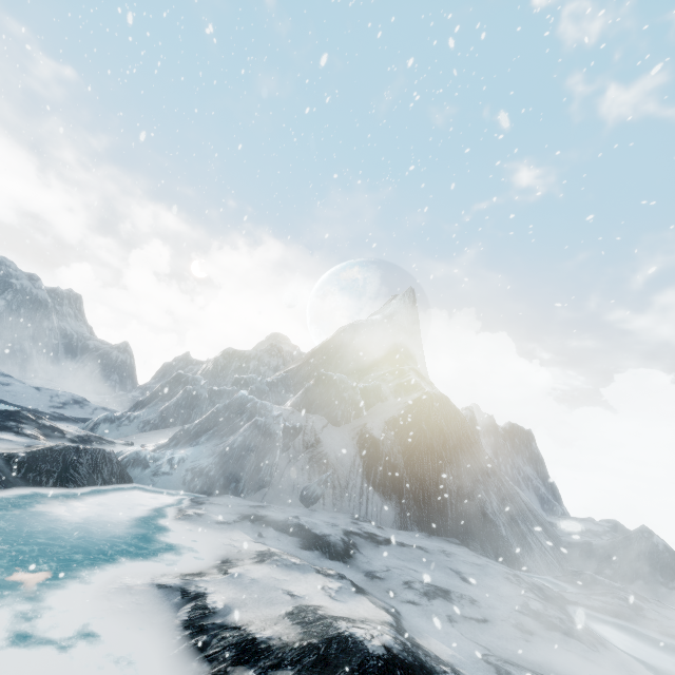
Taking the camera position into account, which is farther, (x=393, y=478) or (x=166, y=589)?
(x=393, y=478)

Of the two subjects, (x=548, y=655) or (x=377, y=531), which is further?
(x=377, y=531)

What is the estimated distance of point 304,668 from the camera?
16.0ft

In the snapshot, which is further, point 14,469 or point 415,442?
point 415,442

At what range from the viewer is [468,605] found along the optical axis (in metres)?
10.1

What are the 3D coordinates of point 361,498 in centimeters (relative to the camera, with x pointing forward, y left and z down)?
(2006, -141, 956)

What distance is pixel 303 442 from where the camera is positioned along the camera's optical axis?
23.9 m

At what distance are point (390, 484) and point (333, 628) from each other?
1706 centimetres

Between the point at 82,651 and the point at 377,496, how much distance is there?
699 inches

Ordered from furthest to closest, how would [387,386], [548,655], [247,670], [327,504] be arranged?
1. [387,386]
2. [327,504]
3. [548,655]
4. [247,670]

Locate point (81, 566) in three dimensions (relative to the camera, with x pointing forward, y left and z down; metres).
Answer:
(7.48, 5.67, 5.08)

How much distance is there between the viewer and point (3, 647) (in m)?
4.73

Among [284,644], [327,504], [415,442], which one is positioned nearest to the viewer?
[284,644]

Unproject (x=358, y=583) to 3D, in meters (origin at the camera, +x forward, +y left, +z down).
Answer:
(9.88, -0.60, 7.21)

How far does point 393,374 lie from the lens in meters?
37.4

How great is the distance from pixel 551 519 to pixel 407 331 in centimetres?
3194

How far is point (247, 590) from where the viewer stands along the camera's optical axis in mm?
7293

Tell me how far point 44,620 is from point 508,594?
13.6 m

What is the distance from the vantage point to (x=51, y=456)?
42.2 feet

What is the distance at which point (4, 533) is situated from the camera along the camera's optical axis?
8305mm

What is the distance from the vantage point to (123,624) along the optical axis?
5668mm

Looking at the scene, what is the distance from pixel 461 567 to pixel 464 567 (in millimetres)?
196

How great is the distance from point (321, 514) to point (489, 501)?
40.0 feet
